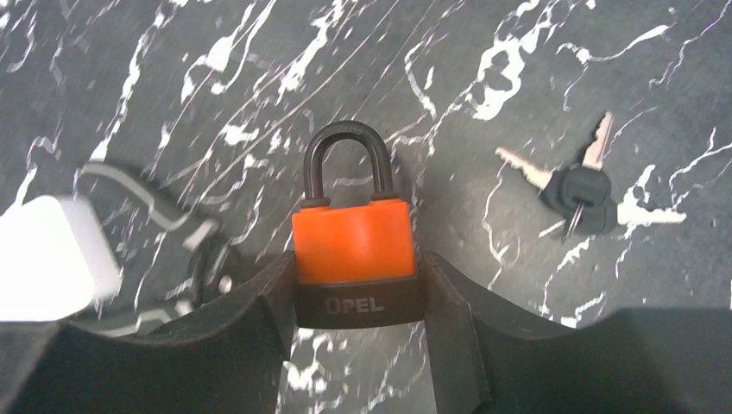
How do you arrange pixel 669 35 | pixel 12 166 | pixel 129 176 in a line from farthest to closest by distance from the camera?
pixel 12 166
pixel 129 176
pixel 669 35

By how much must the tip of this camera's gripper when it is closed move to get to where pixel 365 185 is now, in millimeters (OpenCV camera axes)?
(7, -32, 62)

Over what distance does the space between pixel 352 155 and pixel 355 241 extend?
91 millimetres

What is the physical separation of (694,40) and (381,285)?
19.5 cm

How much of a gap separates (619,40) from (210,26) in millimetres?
223

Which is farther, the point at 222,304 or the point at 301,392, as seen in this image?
the point at 301,392

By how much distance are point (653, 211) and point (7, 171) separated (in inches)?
15.49

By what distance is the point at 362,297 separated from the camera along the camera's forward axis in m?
0.129

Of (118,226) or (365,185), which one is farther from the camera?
(118,226)

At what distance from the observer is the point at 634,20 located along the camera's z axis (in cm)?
18.4

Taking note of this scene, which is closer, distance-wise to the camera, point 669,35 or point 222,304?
point 222,304

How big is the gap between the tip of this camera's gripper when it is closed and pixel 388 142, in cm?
8.3

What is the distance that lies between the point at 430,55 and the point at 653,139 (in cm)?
12.0

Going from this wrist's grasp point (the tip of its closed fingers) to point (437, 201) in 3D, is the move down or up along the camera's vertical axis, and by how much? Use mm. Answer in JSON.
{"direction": "up", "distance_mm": 23}

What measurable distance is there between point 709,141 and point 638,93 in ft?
0.134

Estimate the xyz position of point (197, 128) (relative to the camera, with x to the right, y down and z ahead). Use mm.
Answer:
(-102, -50, 225)

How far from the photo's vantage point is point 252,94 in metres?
0.218

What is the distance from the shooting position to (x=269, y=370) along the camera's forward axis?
4.04 inches

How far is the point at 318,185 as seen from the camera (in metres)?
0.144

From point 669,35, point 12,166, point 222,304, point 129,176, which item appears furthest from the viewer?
point 12,166

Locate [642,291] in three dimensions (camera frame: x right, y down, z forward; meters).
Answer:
(0.143, 0.042, 0.192)

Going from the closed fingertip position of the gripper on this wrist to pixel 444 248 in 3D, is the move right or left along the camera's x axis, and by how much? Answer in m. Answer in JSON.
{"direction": "right", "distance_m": 0.051}

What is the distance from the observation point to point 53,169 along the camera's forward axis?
24.4cm

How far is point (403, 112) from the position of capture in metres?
0.205

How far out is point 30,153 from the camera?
24.6 centimetres

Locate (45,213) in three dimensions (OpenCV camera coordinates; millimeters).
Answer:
(-192, 2, 221)

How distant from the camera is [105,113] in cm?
23.5
